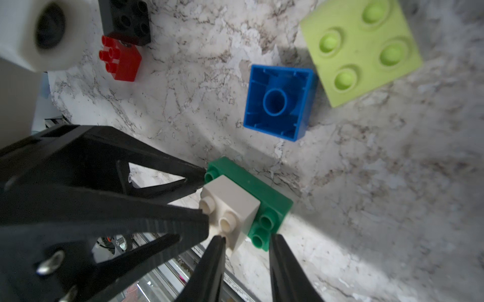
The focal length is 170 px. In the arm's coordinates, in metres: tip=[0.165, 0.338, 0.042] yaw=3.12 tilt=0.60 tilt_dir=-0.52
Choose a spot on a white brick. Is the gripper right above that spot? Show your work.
White brick: pixel (231, 201)
Going straight down, the gripper lands at: (244, 246)
Gap right in the image ≈ -0.009 m
Gap up in the image ≈ 0.023 m
Image right, in the arm's axes = (cos(yaw), sin(yaw)) = (cos(3.12), sin(3.12)) = (-1.000, 0.022)
Image up, in the arm's axes = (-sin(yaw), cos(yaw)) = (-0.022, -1.000)
Move = gap right × image right + gap up × image up = -0.009 × (-1.000, 0.022) + 0.023 × (-0.022, -1.000) = (0.008, -0.023) m
New position = tip + move = (0.165, 0.338) + (0.008, -0.023) = (0.173, 0.315) m
Length of the move = √(0.008² + (-0.023)²) = 0.024 m
Lined up (within 0.02 m)? 0.024 ≥ 0.02, so no
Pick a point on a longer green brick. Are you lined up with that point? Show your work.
Longer green brick: pixel (264, 188)
Going straight down, the gripper lands at: (244, 246)
Gap right in the image ≈ 0.000 m
Gap up in the image ≈ 0.023 m
Image right, in the arm's axes = (cos(yaw), sin(yaw)) = (cos(3.12), sin(3.12)) = (-1.000, 0.022)
Image up, in the arm's axes = (-sin(yaw), cos(yaw)) = (-0.022, -1.000)
Move = gap right × image right + gap up × image up = 0.000 × (-1.000, 0.022) + 0.023 × (-0.022, -1.000) = (-0.001, -0.023) m
New position = tip + move = (0.165, 0.338) + (-0.001, -0.023) = (0.164, 0.315) m
Length of the move = √((-0.001)² + (-0.023)²) = 0.023 m
Lined up (within 0.02 m)? 0.023 ≥ 0.02, so no
